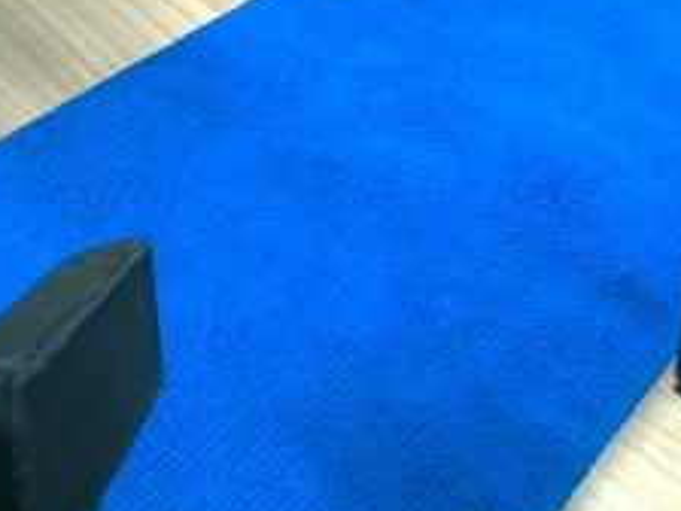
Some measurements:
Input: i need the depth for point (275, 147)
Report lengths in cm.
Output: 17.0 centimetres.
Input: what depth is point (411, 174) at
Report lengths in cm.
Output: 16.5 centimetres.
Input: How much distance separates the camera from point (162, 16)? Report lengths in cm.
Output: 21.3 centimetres.
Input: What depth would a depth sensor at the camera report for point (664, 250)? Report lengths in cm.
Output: 15.9 centimetres.
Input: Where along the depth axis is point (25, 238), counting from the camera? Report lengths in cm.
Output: 15.5 centimetres.
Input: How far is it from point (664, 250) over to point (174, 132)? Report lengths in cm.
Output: 12.7 centimetres.
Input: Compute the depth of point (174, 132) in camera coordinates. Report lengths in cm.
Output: 17.3 centimetres.
